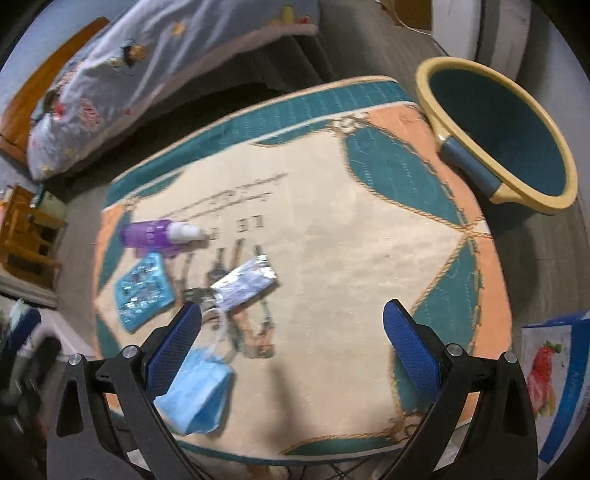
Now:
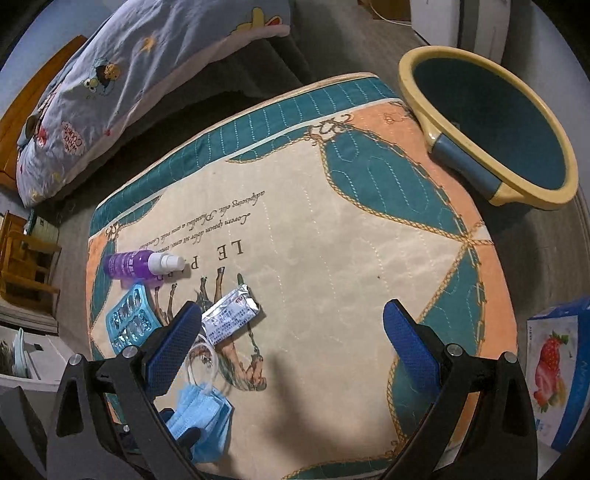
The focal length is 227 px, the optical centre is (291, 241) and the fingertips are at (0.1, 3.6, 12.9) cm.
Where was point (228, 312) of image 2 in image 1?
[244, 279]
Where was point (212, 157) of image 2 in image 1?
[237, 140]
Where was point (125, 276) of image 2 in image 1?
[141, 244]
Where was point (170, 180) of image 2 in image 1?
[194, 158]
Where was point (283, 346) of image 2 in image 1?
[296, 315]
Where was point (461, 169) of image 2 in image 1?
[466, 168]
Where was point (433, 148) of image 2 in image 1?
[442, 148]
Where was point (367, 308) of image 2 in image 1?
[376, 284]
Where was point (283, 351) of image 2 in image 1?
[295, 320]
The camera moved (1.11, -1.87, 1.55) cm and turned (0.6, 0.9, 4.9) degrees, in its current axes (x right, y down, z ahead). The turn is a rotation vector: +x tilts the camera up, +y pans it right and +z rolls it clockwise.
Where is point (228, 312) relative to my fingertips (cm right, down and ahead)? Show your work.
Same point in image 1: (244, 279)
Lens distortion: too large to triangulate
Depth ≈ 16.9 cm
Right of the camera ≈ -5.0 cm
Down from the camera ≈ 5.6 cm
Offset = (right, down, depth) − fingertips = (-5.0, 5.6, 16.9) − (0.1, 3.6, 12.9) = (-5.1, 2.0, 4.0) cm
If I closed now, would that point be between the fingertips? no
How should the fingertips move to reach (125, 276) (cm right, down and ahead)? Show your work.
Same point in image 1: (141, 244)
Lens distortion: too large to triangulate
Depth ≈ 19.8 cm
Right of the camera ≈ -18.2 cm
Down from the camera ≈ 3.7 cm
Offset = (right, down, depth) − fingertips = (-18.2, 3.7, 19.8) − (0.1, 3.6, 12.9) = (-18.3, 0.1, 6.9) cm
If I closed now, would that point be between the fingertips? no
